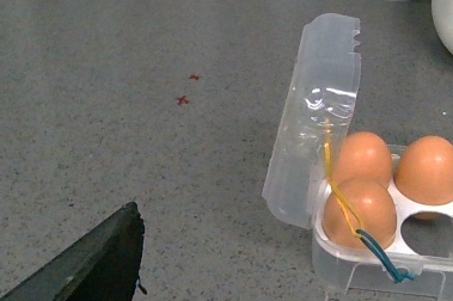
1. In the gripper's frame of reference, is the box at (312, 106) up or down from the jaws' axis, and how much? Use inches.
down by 1.4 inches
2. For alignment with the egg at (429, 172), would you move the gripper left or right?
right
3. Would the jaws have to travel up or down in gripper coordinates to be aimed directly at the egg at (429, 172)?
down
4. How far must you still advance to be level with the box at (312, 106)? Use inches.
4.6 inches
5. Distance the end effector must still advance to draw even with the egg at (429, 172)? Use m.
0.160 metres
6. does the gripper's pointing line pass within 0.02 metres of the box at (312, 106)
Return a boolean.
false
